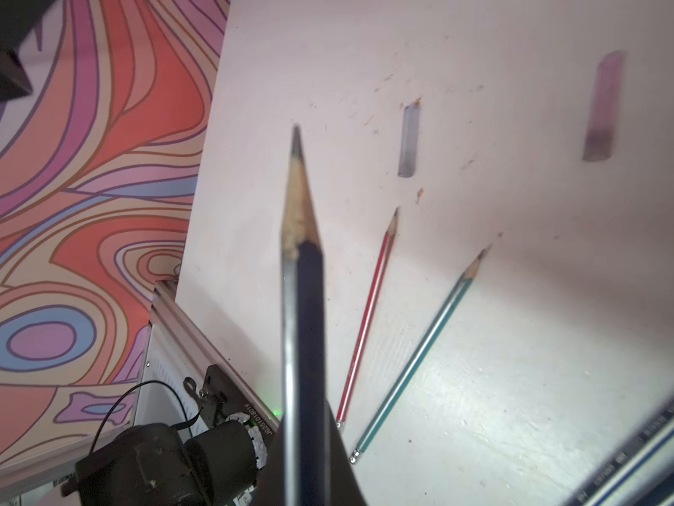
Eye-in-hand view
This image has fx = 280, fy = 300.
The estimated depth of pixel (335, 90) from the camera is 26.6 cm.
The distance from the camera to pixel (634, 229) is 15.4 cm.
Relative to the camera, pixel (421, 44) sits at a depth of 22.1 cm.
Seen from the camera, pixel (567, 401) lies at a depth of 16.5 cm.
Pixel (335, 90) and pixel (483, 407) are 26.2 cm apart.
From the look of it, pixel (605, 189) is 16.1 cm from the camera.
